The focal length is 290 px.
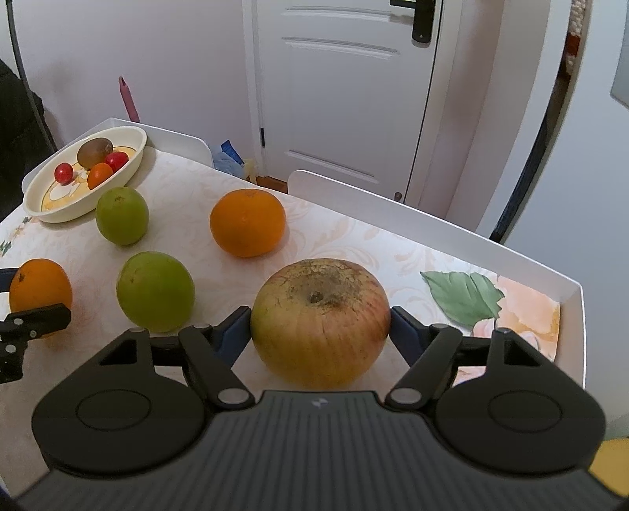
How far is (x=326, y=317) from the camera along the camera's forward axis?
0.111 meters

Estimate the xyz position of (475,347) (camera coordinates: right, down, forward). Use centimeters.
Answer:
(5.0, 3.3, 7.9)

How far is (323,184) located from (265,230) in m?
0.069

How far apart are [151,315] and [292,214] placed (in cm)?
14.8

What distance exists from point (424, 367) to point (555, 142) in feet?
0.761

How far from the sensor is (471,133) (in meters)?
0.886

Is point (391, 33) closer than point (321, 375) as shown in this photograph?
No

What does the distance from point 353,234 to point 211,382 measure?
19.3 cm

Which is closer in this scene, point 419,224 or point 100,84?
point 419,224

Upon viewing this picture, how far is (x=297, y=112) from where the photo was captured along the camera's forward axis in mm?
1216

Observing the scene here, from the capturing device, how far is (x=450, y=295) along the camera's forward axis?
20.2 centimetres

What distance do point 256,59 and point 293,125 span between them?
36.8 cm

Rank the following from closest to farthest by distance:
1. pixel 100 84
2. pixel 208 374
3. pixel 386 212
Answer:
pixel 208 374
pixel 386 212
pixel 100 84

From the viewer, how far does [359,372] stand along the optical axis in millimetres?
115

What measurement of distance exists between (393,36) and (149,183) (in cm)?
92.8

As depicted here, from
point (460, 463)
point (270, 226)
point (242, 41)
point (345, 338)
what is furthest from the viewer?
point (242, 41)

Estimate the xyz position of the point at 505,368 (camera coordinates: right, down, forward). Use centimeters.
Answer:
(4.9, 3.3, 6.0)

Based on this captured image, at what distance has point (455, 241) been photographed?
0.685 feet

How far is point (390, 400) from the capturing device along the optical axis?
56 millimetres

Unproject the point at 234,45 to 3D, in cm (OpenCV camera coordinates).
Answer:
(-36.4, -86.0, 101.8)

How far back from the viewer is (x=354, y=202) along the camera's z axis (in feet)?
0.780

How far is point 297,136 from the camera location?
1311 mm

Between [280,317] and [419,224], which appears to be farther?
[419,224]
